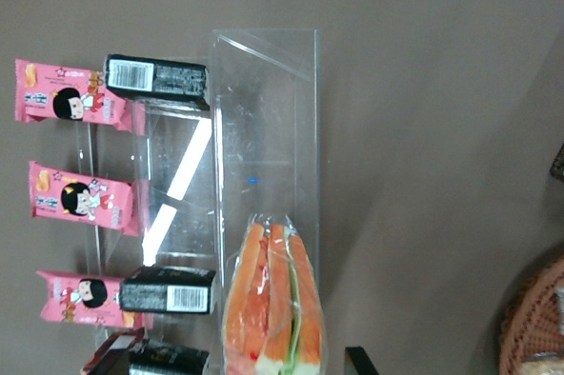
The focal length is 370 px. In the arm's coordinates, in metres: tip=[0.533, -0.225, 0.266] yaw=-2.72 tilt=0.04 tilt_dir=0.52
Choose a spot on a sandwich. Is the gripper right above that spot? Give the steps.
Sandwich: at (274, 315)
Going straight down, the gripper lands at: (247, 319)
Error right in the picture ~ 0.014 m
Error up in the picture ~ 0.002 m
Picture right, in the arm's axes = (cos(yaw), sin(yaw)) = (cos(-2.72), sin(-2.72)) = (-0.912, -0.409)
Picture up, in the arm's axes = (-sin(yaw), cos(yaw)) = (0.409, -0.912)
Move = error right * picture right + error up * picture up = 0.014 * (-0.912, -0.409) + 0.002 * (0.409, -0.912) = (-0.012, -0.008) m
New position = tip + move = (0.533, -0.225) + (-0.012, -0.008) = (0.521, -0.233) m
Length of the move = sqrt((-0.012)**2 + (-0.008)**2) = 0.014 m
Lined up (within 0.02 m)? 0.014 < 0.02, so yes
